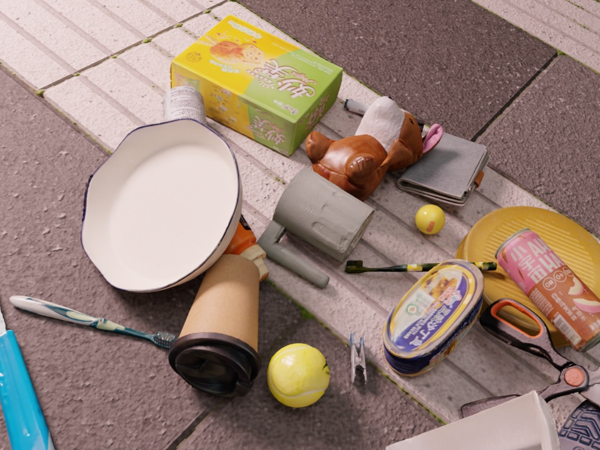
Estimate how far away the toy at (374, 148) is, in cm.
79.6
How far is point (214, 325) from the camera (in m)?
0.56
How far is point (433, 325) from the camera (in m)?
0.64
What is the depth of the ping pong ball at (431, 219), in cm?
77.5
